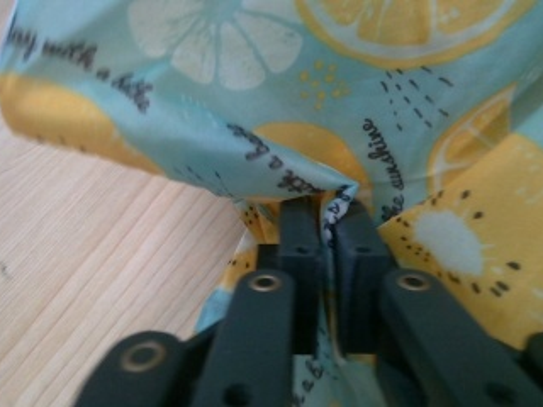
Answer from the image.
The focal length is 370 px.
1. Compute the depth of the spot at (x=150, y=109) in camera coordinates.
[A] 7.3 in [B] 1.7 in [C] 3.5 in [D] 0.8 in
C
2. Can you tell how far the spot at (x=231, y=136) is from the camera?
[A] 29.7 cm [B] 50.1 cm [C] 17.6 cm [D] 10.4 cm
D
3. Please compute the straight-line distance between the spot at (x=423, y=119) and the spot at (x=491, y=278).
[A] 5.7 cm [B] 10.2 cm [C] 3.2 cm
A
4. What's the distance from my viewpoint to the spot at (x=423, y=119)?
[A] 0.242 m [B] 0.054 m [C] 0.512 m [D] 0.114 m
D
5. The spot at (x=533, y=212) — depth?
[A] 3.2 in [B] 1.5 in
A
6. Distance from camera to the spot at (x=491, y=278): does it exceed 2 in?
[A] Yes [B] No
A
